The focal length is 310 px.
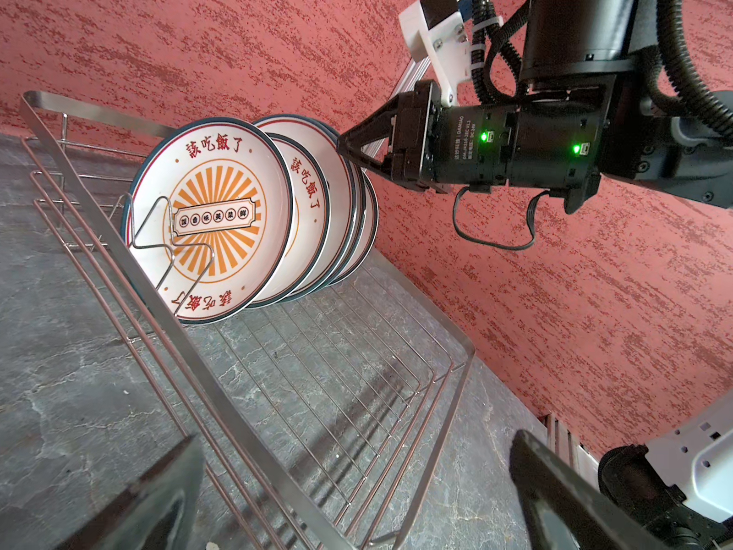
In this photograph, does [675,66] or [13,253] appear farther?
[13,253]

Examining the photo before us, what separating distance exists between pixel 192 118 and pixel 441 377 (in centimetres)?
57.7

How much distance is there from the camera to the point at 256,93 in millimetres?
545

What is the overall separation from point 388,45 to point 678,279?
2.354 ft

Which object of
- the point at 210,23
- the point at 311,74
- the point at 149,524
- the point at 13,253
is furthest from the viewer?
the point at 311,74

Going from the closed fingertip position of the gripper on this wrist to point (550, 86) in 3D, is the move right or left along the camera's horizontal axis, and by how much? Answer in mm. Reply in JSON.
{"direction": "right", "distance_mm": 122}

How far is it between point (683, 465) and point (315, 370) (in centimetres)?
37.8

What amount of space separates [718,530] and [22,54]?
0.843m

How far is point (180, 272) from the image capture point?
0.934ft

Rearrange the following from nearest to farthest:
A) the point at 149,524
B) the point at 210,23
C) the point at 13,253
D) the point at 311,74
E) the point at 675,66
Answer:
the point at 149,524 < the point at 675,66 < the point at 13,253 < the point at 210,23 < the point at 311,74

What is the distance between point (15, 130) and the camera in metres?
0.356

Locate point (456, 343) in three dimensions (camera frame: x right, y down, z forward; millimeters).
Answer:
(191, 137, 672)

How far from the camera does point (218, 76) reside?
48.2cm

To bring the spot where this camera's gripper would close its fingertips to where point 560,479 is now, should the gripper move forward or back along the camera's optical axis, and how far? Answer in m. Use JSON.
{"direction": "back", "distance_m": 0.020}

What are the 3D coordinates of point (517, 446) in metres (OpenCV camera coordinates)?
(0.044, 0.047, 0.093)

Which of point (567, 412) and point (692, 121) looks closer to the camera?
point (692, 121)

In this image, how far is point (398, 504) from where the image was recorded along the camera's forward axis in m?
0.301

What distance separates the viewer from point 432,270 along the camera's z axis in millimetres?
809

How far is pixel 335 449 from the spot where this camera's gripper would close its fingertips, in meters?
0.236

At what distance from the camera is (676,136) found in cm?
18.8

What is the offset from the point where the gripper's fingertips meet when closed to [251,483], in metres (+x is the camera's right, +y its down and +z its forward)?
(-0.086, 0.100, 0.142)

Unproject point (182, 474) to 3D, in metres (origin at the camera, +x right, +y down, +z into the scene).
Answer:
(-0.050, 0.050, 0.082)

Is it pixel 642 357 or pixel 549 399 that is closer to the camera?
pixel 642 357

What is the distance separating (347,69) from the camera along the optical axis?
0.651 m

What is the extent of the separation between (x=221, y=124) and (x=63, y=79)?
267 millimetres

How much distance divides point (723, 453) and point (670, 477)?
4.9cm

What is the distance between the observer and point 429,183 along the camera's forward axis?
25.0 cm
